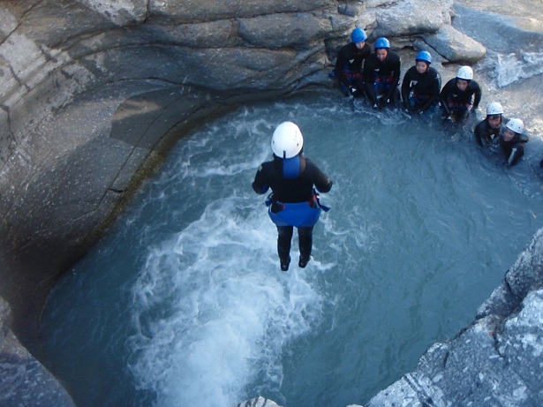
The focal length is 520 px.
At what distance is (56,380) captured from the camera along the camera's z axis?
4422 mm

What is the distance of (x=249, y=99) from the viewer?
25.2 ft

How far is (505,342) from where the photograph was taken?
10.9 feet

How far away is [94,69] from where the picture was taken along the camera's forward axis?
6.27 metres

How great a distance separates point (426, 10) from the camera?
307 inches

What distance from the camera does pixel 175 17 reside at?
20.7 ft

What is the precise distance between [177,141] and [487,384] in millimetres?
5357

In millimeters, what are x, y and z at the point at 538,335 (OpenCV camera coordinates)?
(1673, 826, 3238)

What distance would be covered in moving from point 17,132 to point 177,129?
2.24 metres

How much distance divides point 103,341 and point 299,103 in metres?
4.32

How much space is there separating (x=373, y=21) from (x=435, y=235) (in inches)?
131

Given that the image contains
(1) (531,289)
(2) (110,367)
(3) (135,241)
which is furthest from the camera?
(3) (135,241)

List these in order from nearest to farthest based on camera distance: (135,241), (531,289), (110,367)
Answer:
1. (531,289)
2. (110,367)
3. (135,241)

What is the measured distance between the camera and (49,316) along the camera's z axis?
5.93m

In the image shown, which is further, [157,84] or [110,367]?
[157,84]

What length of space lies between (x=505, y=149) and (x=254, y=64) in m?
3.48

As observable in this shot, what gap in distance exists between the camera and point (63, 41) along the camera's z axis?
582cm

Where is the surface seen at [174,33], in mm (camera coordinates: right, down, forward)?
(-1214, -2130, 6449)

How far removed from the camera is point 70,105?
622 cm

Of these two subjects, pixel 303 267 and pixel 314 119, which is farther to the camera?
pixel 314 119

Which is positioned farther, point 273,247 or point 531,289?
point 273,247

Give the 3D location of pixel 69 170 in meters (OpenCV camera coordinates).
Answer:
(-2.44, -0.39, 6.23)

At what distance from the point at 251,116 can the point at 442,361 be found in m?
5.00
